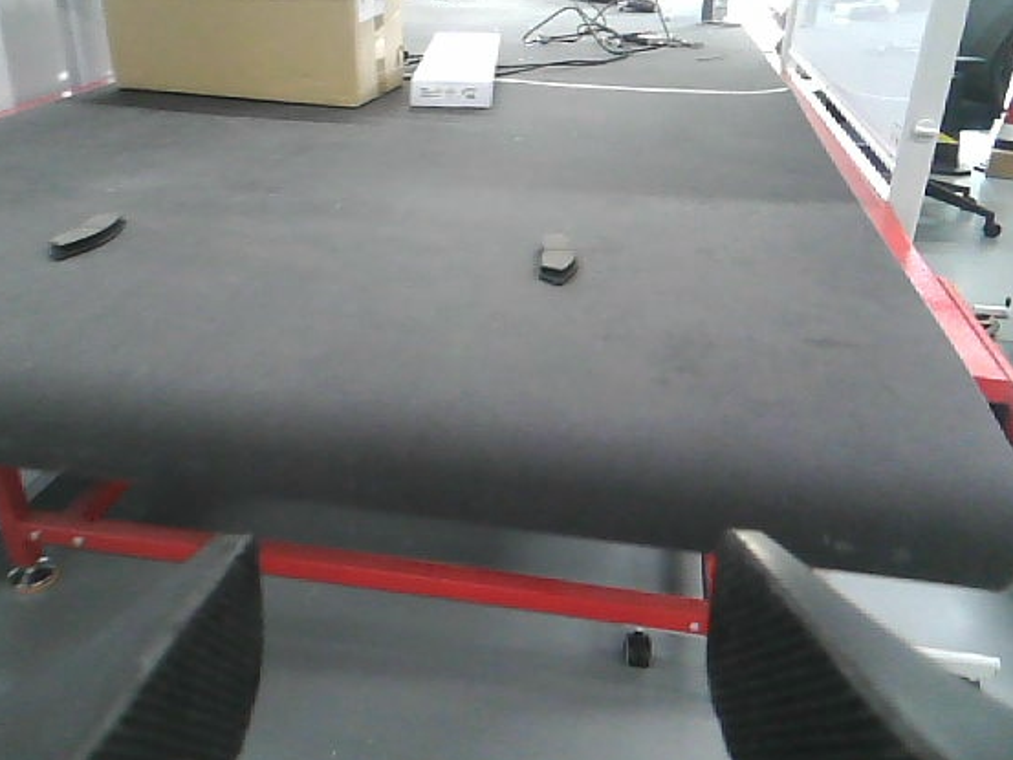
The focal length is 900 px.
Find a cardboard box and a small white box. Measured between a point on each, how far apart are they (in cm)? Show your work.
Cardboard box: at (251, 30), depth ≈ 153.7 cm
Small white box: at (457, 72), depth ≈ 164.2 cm
Gap across the image ≈ 34.4 cm
Depth gap = 164.2 - 153.7 = 10.5 cm
Distance = sqrt(gap across the image^2 + depth gap^2) = sqrt(34.4^2 + 10.5^2) = 36.0 cm
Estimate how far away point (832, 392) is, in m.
0.687
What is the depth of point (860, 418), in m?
0.657
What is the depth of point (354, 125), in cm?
144.9
